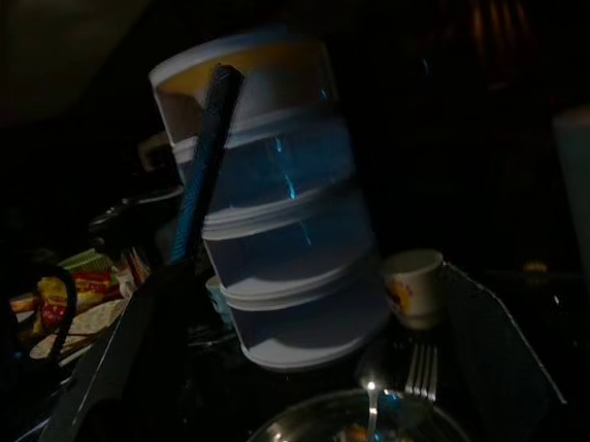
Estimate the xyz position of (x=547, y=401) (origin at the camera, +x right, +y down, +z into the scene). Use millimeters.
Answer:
(39, 28, 66)

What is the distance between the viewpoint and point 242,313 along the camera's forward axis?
1.889ft

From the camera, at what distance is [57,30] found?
706mm

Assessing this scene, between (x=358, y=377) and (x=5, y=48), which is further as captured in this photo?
(x=5, y=48)

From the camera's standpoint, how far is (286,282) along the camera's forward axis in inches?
20.26

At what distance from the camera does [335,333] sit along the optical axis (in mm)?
534

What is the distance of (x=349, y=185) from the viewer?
20.68 inches

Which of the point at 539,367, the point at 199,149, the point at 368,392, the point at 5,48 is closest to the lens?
the point at 539,367

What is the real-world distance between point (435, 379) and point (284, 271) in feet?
0.821

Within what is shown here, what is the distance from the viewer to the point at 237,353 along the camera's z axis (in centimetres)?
62.0

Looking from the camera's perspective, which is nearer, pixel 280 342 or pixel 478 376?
pixel 478 376

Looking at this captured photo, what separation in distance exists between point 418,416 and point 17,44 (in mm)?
868

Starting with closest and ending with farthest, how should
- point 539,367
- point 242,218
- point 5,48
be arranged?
point 539,367, point 242,218, point 5,48

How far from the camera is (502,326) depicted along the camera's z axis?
0.079 meters

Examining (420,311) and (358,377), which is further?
(420,311)

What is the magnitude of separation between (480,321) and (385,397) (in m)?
0.256

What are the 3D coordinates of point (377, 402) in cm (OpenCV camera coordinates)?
(6.1, 13.5, 31.5)

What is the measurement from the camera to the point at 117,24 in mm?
734

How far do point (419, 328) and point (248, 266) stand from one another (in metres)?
0.232

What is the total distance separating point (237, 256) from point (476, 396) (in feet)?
1.574

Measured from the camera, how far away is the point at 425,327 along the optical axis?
523mm

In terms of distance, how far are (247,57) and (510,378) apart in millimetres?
441

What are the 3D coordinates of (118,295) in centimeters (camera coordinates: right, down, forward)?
(-45.3, 18.7, 104.8)
